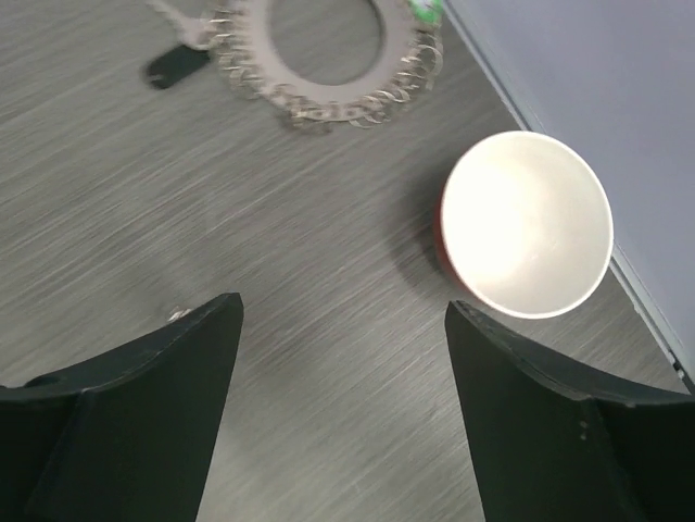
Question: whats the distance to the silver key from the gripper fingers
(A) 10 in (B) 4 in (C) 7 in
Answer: (A)

